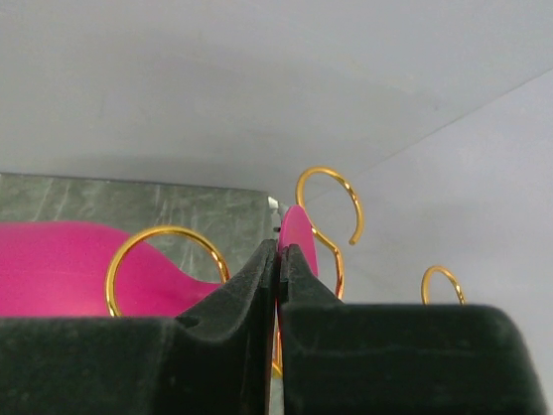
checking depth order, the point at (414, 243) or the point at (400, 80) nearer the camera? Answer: The point at (400, 80)
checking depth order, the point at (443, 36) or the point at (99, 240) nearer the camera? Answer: The point at (99, 240)
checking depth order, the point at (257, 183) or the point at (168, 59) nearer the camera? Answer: The point at (168, 59)
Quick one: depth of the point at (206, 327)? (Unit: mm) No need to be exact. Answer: Around 72 millimeters
